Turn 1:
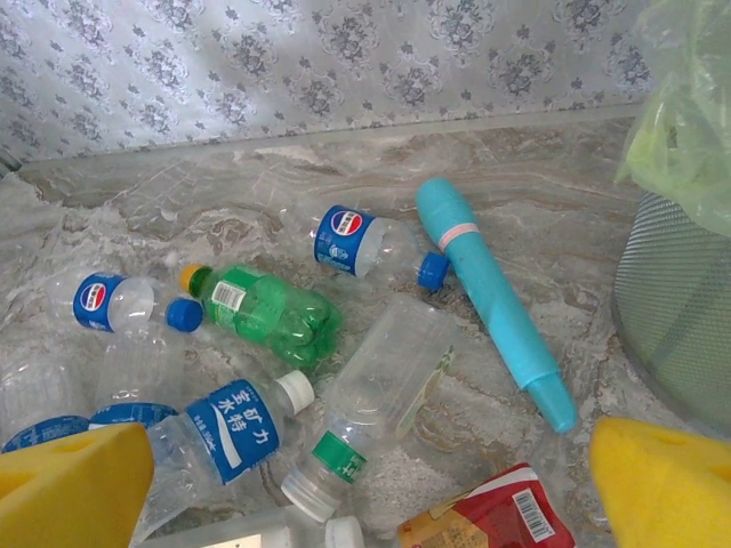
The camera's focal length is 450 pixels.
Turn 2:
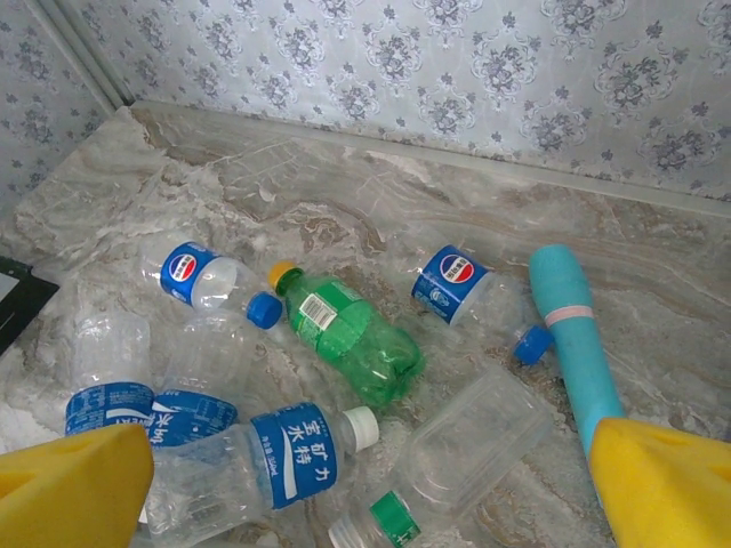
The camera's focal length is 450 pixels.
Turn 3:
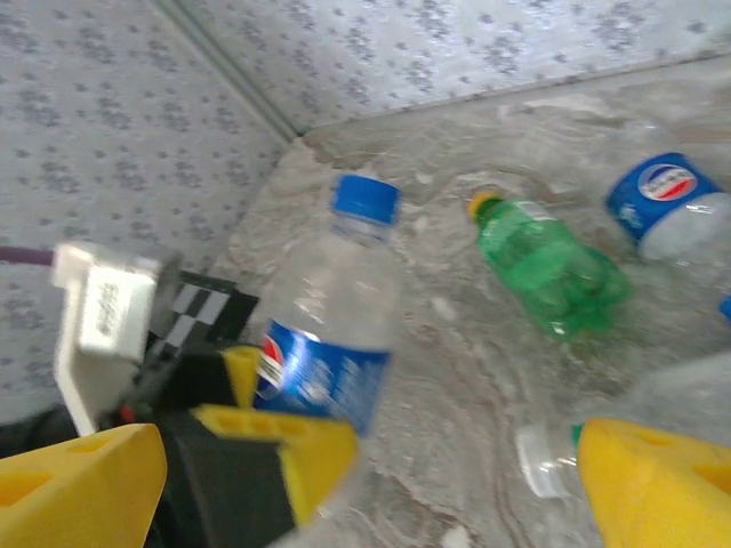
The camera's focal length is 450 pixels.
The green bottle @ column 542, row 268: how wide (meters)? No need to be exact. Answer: 0.06 m
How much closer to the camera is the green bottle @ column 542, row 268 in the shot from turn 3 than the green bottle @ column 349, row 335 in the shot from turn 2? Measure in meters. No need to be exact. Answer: 0.06 m
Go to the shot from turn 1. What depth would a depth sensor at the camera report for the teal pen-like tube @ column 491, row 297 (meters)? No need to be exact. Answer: 0.34 m
